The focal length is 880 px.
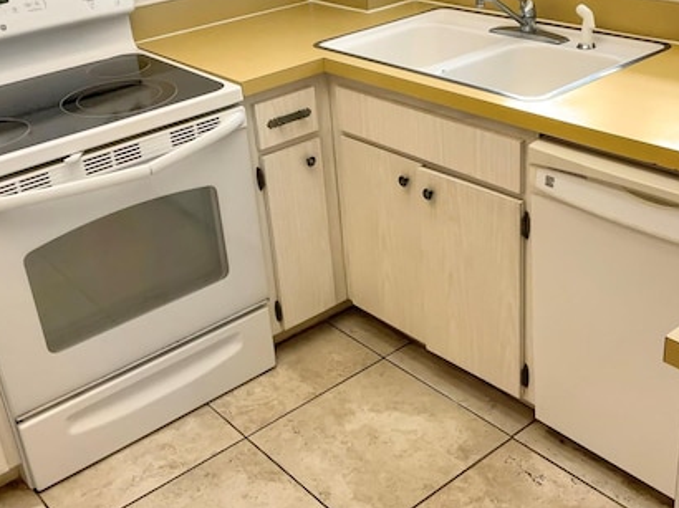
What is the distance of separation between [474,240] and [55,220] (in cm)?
93

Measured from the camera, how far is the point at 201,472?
2124 millimetres

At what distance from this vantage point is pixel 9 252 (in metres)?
1.85

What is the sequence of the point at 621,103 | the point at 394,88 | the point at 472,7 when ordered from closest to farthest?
the point at 621,103
the point at 394,88
the point at 472,7

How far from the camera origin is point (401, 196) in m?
2.20

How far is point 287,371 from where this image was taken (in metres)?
2.46

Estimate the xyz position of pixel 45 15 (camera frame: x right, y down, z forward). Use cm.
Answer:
(-74, -60, 220)

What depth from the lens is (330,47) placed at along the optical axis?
2286mm

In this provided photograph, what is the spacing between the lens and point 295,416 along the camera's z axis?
2283 millimetres

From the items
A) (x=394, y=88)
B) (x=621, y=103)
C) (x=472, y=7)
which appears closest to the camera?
(x=621, y=103)

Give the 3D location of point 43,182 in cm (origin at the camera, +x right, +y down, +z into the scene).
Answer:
(-62, -15, 184)

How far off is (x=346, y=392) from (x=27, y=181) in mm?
997

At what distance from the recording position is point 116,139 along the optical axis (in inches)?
76.0

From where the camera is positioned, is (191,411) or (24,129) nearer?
(24,129)

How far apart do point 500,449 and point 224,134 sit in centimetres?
99

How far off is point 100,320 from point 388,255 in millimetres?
755

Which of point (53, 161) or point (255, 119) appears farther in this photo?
point (255, 119)

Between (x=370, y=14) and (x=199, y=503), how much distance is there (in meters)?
1.45

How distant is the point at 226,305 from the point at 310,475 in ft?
1.60

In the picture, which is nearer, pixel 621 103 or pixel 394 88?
pixel 621 103

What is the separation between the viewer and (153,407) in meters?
2.23

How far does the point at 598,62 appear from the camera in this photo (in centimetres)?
208

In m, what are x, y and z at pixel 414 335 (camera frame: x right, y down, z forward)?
(0.20, 0.22, 2.39)
